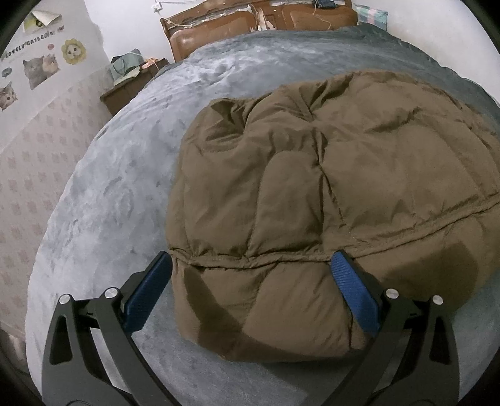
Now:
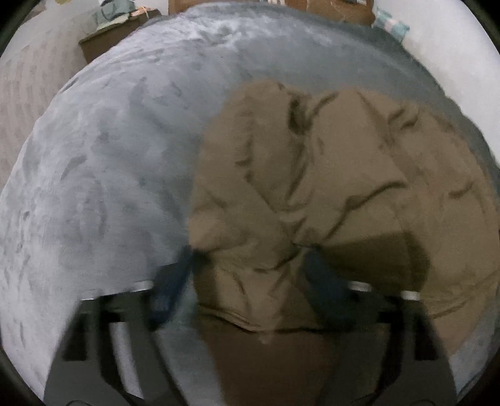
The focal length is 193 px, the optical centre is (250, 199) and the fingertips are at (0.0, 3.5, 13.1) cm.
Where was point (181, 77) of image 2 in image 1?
[185, 115]
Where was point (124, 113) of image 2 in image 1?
[146, 146]
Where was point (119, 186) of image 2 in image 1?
[143, 189]
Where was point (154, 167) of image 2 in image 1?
[166, 174]
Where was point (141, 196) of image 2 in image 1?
[156, 191]
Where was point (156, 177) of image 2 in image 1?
[167, 179]
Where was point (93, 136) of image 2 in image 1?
[126, 164]
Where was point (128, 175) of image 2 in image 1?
[149, 182]
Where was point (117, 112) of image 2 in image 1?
[142, 147]
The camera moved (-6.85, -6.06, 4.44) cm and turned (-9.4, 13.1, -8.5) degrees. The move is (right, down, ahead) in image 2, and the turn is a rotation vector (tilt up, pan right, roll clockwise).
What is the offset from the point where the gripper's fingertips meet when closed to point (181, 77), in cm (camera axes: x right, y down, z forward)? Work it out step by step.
In image 1: (185, 115)
Lens distortion: too large to triangulate
Depth by eye ≈ 23.5 cm
Right of the camera ≈ -10.4 cm
Down from the camera ≈ -18.3 cm
Offset = (right, down, depth) − fingertips = (-10.4, -18.3, 23.5) − (0.0, 3.5, 13.1) = (-10.4, -21.8, 10.4) cm
Is that point where the fingertips would close? no
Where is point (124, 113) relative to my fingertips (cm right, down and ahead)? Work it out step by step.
In image 1: (146, 146)
Lens distortion: too large to triangulate
Depth by eye ≈ 18.7 cm
Right of the camera ≈ -15.9 cm
Down from the camera ≈ -10.8 cm
Offset = (right, down, depth) − fingertips = (-15.9, -10.8, 18.7) − (0.0, 3.5, 13.1) = (-15.9, -14.3, 5.6) cm
Is that point where the fingertips would close? no
